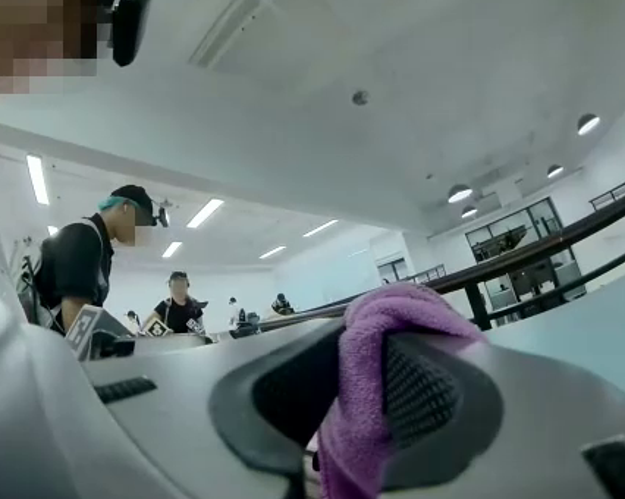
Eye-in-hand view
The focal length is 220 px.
If you stretched a string from the point at (310, 194) straight to the point at (352, 212), how long would it be? 88 cm
Is the point at (368, 209) farther from the camera than the point at (421, 104), or is it the other way around? the point at (368, 209)
How far off is the point at (389, 106) from the point at (368, 209)? 171 cm
How far apart are the point at (327, 181) and the point at (432, 107) in real space, point to point? 209 cm
Looking at this photo, what's the depth of the point at (389, 106)? 269 cm
Given 200 cm, is the point at (310, 194) nearer the camera than that? True or false? false
